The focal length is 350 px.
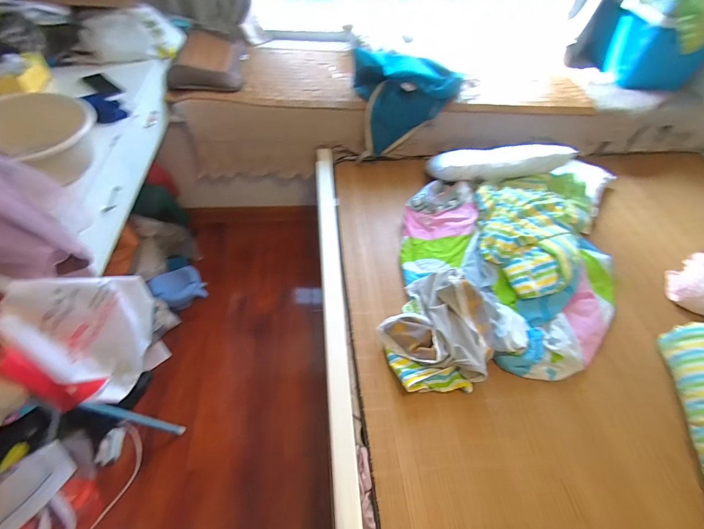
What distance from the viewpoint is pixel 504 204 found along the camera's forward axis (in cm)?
126.2

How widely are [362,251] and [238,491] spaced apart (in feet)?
2.981

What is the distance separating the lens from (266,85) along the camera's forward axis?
1533 mm

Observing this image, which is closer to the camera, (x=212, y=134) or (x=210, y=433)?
(x=210, y=433)

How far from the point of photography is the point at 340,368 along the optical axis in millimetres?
927

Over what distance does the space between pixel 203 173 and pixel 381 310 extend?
1059mm

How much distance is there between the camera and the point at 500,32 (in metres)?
2.117

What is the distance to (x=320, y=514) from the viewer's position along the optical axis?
1132 mm

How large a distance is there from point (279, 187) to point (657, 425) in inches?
65.05

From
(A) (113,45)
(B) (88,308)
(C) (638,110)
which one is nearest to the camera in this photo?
(B) (88,308)

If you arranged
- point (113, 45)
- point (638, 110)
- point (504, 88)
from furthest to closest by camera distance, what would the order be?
point (504, 88)
point (638, 110)
point (113, 45)

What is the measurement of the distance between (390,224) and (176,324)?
0.963 m

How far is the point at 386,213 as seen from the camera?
4.652 ft

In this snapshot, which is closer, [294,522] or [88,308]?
[88,308]

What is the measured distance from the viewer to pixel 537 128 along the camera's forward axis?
1865mm

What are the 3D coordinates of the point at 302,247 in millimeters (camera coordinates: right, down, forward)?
(-250, -87, 1755)

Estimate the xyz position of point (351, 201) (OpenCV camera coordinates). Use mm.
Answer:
(-3, -257, 1434)

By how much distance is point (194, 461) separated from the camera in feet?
3.979

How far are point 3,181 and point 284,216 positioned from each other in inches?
47.64

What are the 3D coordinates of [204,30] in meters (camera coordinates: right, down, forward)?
(-0.693, -1.097, 1.638)

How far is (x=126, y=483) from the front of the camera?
115.5cm

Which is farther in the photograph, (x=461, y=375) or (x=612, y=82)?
(x=612, y=82)

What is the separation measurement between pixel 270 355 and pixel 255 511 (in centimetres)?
53.1
